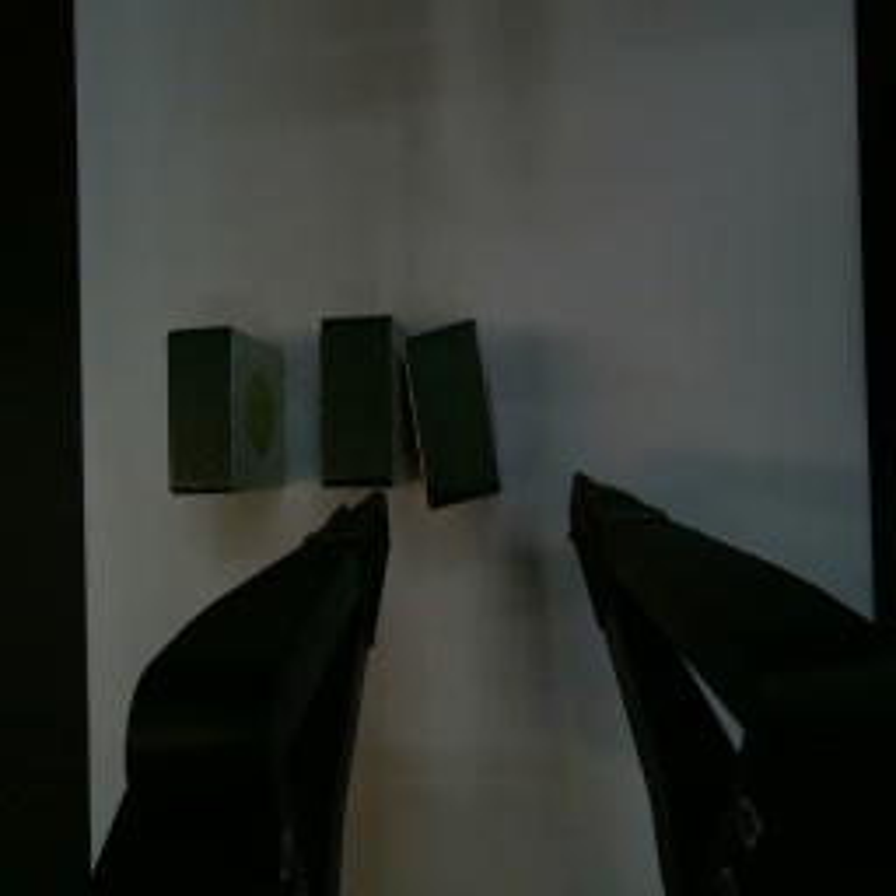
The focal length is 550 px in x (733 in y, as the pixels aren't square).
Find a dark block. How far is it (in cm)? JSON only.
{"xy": [449, 390], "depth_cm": 14.7}
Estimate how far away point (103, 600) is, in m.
0.195
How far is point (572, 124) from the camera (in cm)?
17.6
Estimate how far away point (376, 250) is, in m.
0.184
